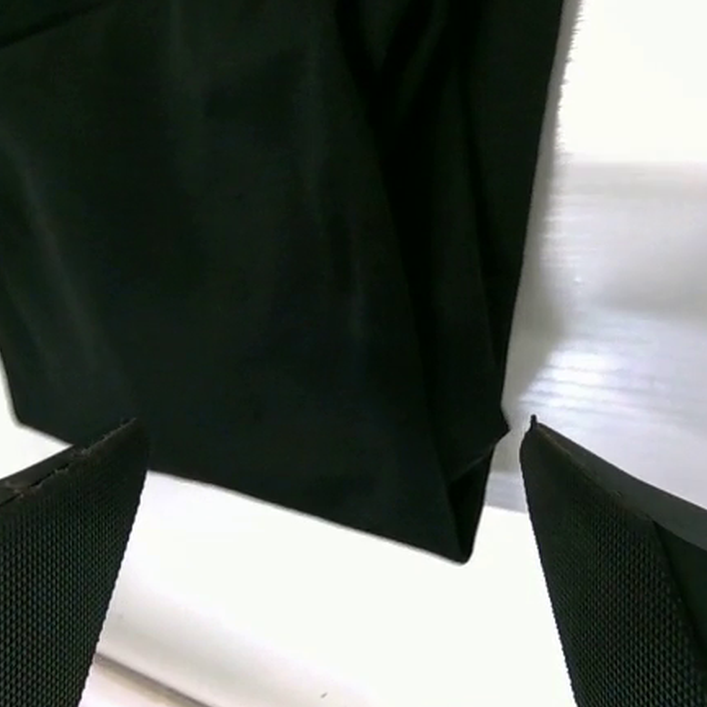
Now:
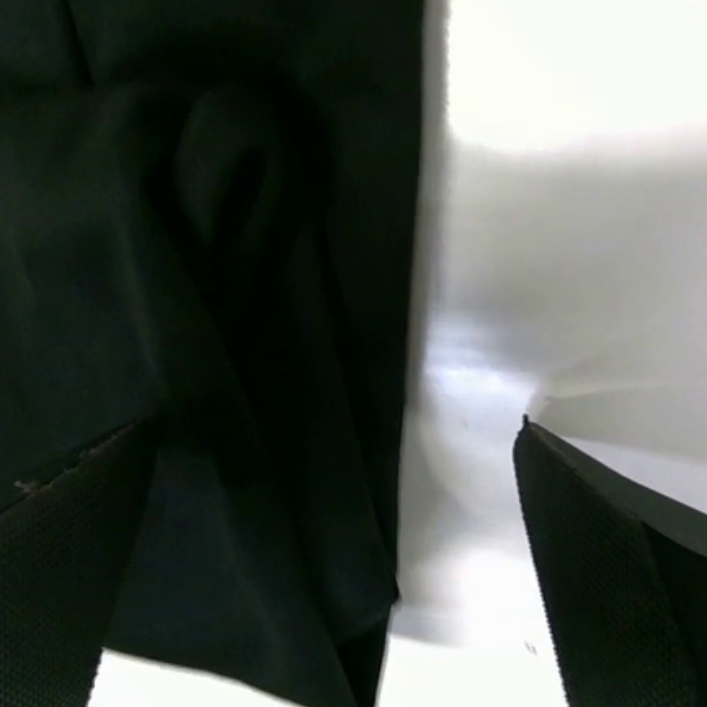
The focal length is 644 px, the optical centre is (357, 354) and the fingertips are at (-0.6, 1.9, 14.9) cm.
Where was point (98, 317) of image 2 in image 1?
[272, 156]
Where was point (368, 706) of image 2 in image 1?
[469, 543]
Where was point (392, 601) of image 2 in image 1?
[498, 439]
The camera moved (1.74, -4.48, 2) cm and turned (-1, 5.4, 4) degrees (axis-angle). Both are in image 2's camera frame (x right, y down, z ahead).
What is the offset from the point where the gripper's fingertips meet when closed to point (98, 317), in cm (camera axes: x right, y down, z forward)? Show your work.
In image 1: (272, 156)
Lens distortion: small
Corrected for the turn = (272, 156) rotated by (1, -5.4, -4) degrees = (194, 149)
Parallax in y = 149 - 317 = -168 px
Pixels from centre = 149 - 354 = -205 px
Depth = (focal length * move down - pixels from centre * move ahead) / parallax = (644 * (-4.48) - (-205) * 2) / (-168) = (-2885.12 - (-410)) / (-168) = -2475.12 / (-168) = 14.7 cm
Right of the camera = (x - centre x) * depth / focal length = (98 - 357) * 14.7 / 644 = -5.9 cm
Down from the camera = (y - centre y) * depth / focal length = (317 - 354) * 14.7 / 644 = -0.8 cm
Offset = (right, down, depth) - fingertips = (-5.9, -0.8, 14.7) - (-0.6, 1.9, 14.9) = (-5.3, -2.7, -0.2) cm
Is that point where the fingertips would close? no
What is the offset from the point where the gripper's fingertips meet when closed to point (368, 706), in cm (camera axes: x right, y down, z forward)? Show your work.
In image 1: (469, 543)
Lens distortion: small
Corrected for the turn = (469, 543) rotated by (1, -5.4, -4) degrees = (419, 523)
Parallax in y = 523 - 706 = -183 px
Pixels from centre = 523 - 354 = 169 px
Depth = (focal length * move down - pixels from centre * move ahead) / parallax = (644 * (-4.48) - 169 * 2) / (-183) = (-2885.12 - 338) / (-183) = -3223.12 / (-183) = 17.6 cm
Right of the camera = (x - centre x) * depth / focal length = (368 - 357) * 17.6 / 644 = 0.3 cm
Down from the camera = (y - centre y) * depth / focal length = (706 - 354) * 17.6 / 644 = 9.6 cm
Offset = (right, down, depth) - fingertips = (0.3, 9.6, 17.6) - (-0.6, 1.9, 14.9) = (0.9, 7.7, 2.7) cm
Is that point where the fingertips would close? no
